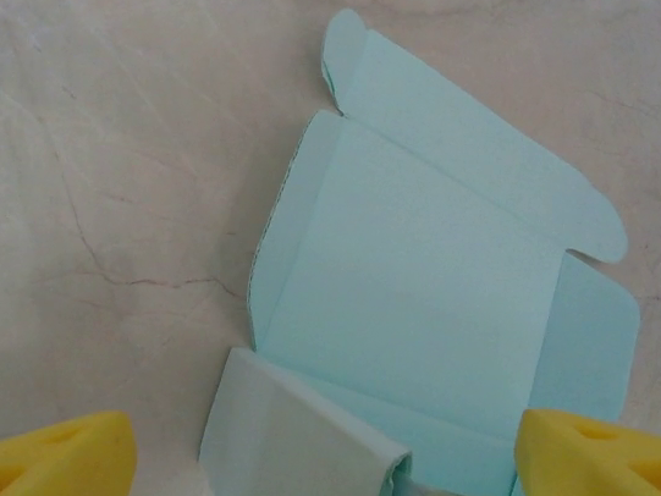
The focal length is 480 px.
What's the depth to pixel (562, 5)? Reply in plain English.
Maybe 10.4 inches.
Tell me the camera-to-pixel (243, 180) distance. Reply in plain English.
The depth is 6.9 inches.
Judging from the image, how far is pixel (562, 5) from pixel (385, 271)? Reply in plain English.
Around 7.5 inches, point to point.
